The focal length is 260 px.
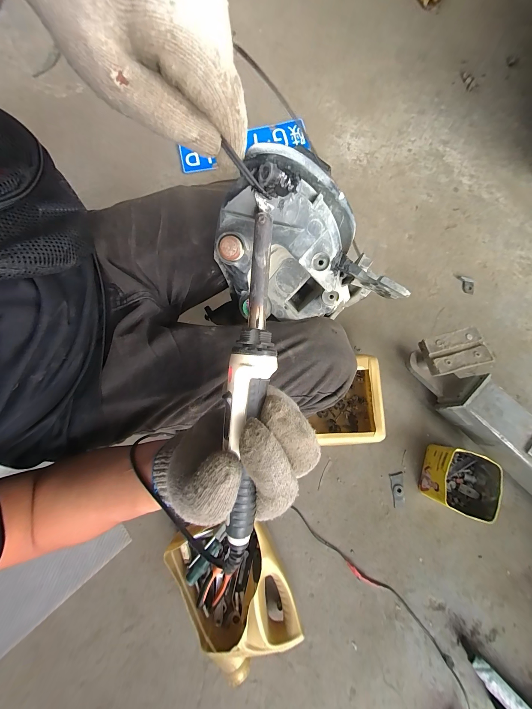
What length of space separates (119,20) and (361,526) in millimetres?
826

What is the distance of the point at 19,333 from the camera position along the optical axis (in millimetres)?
241

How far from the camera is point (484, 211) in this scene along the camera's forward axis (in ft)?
2.715

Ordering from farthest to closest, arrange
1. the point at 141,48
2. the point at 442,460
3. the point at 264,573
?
the point at 442,460
the point at 264,573
the point at 141,48

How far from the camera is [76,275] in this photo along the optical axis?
299 millimetres

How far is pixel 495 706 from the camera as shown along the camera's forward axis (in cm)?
55.5

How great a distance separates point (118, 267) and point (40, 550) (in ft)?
1.066

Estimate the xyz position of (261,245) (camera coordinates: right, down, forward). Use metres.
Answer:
(-0.003, -0.070, 0.168)

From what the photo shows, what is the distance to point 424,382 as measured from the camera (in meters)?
0.674

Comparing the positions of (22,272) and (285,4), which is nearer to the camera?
(22,272)

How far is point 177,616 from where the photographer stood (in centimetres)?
61.8

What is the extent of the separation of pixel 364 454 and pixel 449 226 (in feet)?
2.458

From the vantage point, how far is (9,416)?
0.251 meters

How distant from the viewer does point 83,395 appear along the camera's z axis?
12.14 inches

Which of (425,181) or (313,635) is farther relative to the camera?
(425,181)

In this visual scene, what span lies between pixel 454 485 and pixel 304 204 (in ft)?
2.467

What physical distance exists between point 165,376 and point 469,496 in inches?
29.20

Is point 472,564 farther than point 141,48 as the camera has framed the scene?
Yes

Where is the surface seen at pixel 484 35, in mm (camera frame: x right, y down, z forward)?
(827, -1206, 984)

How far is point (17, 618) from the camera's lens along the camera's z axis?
0.585m

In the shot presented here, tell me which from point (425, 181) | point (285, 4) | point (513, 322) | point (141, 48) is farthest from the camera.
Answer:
point (285, 4)

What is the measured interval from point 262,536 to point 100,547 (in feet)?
1.357

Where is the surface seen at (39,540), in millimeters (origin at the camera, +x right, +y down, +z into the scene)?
(-228, 187, 262)
